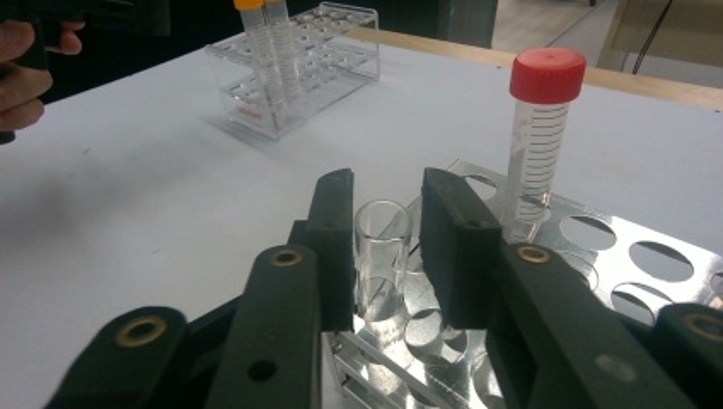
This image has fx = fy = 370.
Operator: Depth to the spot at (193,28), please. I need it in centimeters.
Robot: about 103 cm
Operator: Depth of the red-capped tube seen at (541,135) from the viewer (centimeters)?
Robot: about 12 cm
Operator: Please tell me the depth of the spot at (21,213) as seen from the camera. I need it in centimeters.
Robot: about 29 cm
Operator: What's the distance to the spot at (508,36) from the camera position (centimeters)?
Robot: about 244 cm
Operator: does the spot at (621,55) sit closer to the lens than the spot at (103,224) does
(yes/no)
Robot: no
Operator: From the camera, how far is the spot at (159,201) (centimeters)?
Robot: about 29 cm
